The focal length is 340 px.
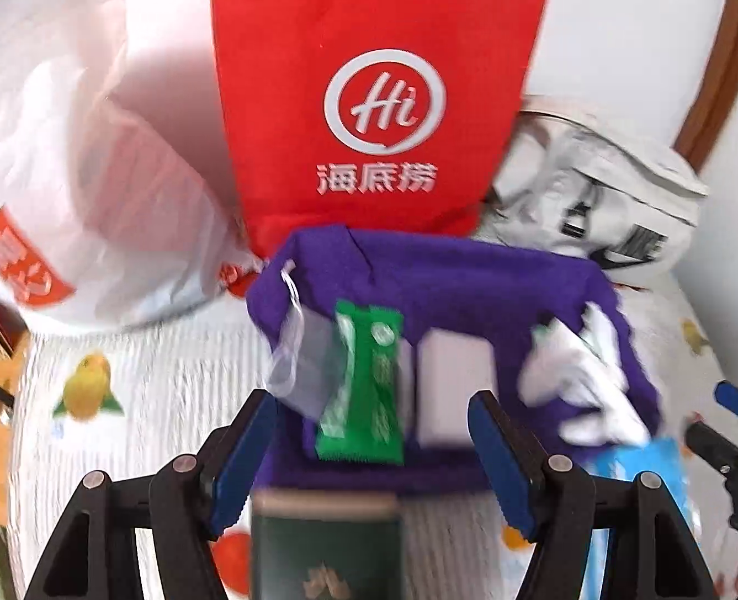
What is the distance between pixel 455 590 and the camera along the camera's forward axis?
0.16m

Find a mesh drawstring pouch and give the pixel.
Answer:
[297,360]

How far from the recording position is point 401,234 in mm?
300

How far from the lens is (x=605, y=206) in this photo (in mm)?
274

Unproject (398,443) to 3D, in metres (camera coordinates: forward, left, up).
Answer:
(0.207, -0.019, -0.094)

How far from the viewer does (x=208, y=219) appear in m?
0.25

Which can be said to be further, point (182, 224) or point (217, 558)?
point (182, 224)

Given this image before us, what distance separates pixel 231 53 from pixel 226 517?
231mm

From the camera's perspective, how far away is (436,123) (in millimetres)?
226

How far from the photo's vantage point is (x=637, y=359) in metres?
0.25

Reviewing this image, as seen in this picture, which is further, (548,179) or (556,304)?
(556,304)

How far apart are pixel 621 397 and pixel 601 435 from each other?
0.111 ft

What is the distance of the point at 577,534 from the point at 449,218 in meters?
0.30

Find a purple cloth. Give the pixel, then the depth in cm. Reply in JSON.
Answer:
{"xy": [450, 277], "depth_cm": 31.6}

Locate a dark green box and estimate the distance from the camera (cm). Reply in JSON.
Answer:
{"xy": [322, 565], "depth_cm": 12.7}

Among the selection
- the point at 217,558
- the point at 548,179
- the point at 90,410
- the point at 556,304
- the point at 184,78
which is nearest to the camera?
the point at 217,558

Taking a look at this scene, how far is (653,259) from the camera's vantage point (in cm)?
31.3

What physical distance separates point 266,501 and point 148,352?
17.7cm

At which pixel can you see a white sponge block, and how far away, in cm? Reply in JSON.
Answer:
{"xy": [454, 382], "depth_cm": 22.2}

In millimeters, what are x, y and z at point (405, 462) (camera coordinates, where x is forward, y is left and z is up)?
(205, -24, -107)

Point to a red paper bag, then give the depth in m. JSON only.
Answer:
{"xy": [377, 106], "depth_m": 0.208}

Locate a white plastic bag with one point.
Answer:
(63, 190)

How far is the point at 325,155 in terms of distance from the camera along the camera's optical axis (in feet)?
0.78
